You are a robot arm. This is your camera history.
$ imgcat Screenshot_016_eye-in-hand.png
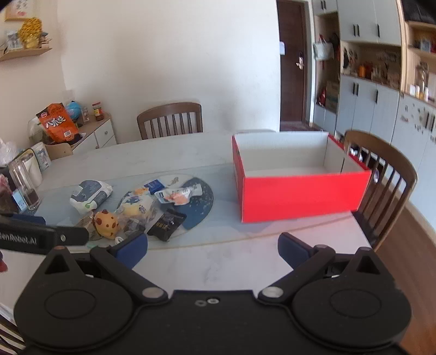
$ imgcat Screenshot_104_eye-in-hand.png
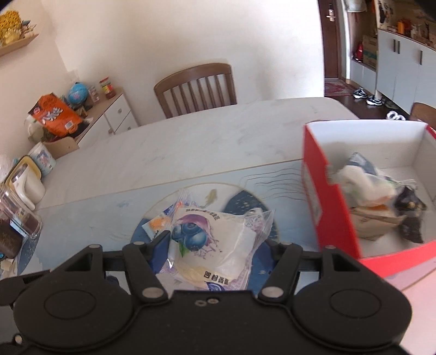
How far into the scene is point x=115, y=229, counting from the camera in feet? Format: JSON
{"value_ft": 1.2}
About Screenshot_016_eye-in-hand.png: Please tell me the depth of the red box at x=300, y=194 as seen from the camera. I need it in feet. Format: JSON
{"value_ft": 1.2}
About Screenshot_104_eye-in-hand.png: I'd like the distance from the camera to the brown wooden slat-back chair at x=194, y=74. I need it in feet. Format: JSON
{"value_ft": 3.4}
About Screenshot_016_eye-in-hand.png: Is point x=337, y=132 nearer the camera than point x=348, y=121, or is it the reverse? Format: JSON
{"value": "point x=348, y=121"}
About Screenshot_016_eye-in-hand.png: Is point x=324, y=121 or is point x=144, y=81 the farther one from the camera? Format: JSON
{"value": "point x=324, y=121"}
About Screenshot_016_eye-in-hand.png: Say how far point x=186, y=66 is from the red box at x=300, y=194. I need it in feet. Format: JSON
{"value_ft": 4.1}
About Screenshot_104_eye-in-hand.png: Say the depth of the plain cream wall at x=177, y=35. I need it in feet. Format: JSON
{"value_ft": 3.0}
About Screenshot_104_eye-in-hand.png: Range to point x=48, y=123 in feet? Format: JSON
{"value_ft": 2.1}
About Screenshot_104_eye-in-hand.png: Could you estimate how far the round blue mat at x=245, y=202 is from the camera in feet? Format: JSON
{"value_ft": 1.1}
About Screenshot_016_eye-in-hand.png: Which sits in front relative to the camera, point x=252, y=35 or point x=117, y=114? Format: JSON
{"value": "point x=252, y=35"}
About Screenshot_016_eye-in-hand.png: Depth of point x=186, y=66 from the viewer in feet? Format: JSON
{"value_ft": 4.0}
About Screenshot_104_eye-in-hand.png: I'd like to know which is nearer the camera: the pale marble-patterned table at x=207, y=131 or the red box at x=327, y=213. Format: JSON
{"value": "red box"}
